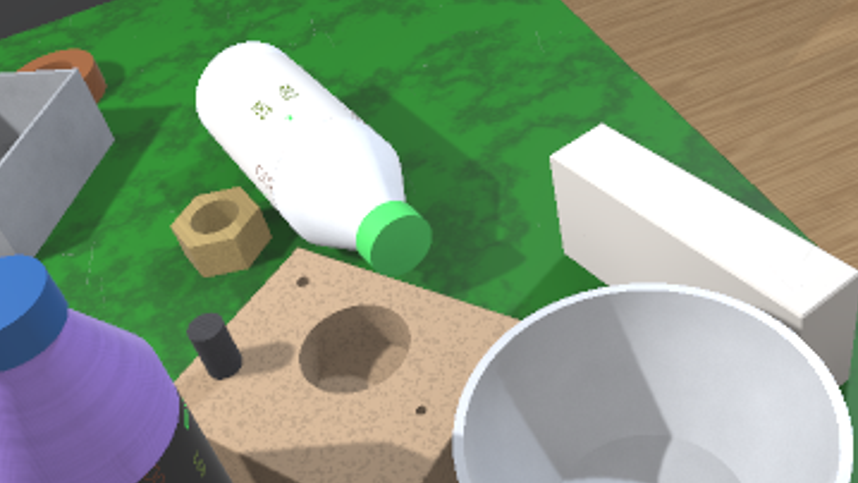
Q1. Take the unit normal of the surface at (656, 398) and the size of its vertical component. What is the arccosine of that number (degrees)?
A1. 57

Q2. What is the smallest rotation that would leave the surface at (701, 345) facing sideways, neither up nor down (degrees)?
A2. 20

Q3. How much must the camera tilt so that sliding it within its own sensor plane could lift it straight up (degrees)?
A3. 42

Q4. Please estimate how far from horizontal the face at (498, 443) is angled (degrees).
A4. 68

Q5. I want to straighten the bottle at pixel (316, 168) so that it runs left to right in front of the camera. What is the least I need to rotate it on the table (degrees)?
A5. 58

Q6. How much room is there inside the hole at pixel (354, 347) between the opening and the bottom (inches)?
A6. 1

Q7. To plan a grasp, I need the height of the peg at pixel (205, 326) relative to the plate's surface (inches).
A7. 1

